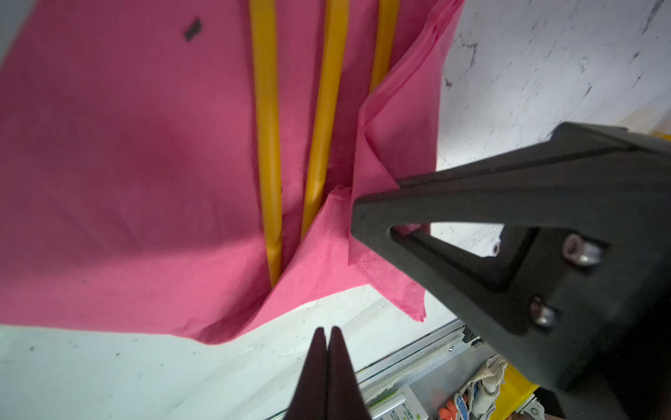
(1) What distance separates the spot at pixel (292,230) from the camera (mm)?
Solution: The camera is separated from the spot at pixel (292,230) by 120 mm.
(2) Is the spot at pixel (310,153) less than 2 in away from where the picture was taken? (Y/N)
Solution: N
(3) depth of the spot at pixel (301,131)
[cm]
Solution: The depth of the spot at pixel (301,131) is 9.7 cm.
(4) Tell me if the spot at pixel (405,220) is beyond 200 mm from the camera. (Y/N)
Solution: N
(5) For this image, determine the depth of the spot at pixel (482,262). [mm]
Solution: In this image, the depth of the spot at pixel (482,262) is roughly 100 mm.
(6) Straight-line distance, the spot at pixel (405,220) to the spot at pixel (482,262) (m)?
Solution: As the crow flies, the spot at pixel (405,220) to the spot at pixel (482,262) is 0.046 m.
